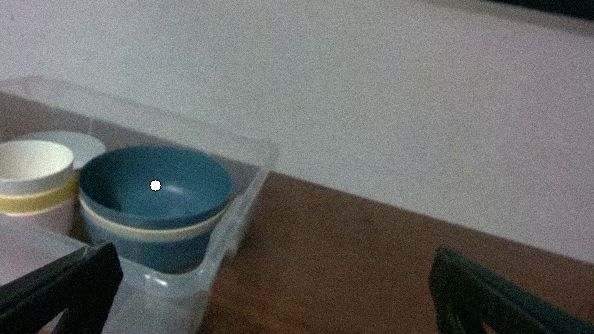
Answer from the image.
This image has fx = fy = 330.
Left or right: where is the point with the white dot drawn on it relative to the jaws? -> left
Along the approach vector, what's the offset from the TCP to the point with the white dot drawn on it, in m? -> 0.307
